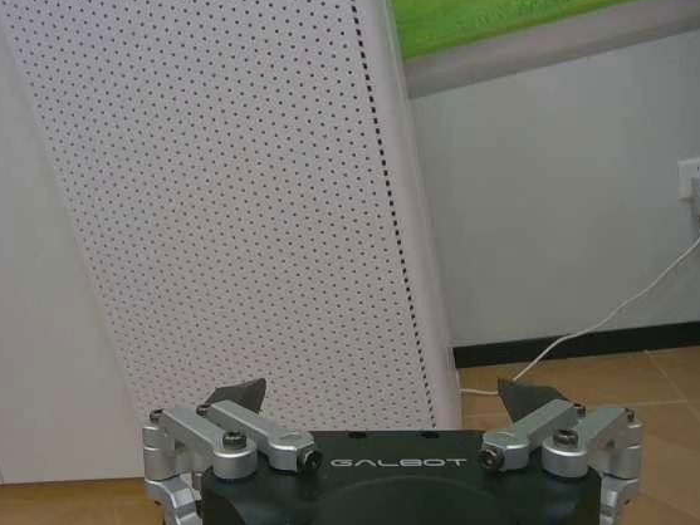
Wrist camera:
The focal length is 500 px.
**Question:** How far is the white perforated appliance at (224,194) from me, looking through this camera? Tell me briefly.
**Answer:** Looks like 72.2 cm.

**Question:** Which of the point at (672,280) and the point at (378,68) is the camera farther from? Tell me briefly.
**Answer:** The point at (672,280) is more distant.

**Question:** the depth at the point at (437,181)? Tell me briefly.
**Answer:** Approximately 117.7 cm.

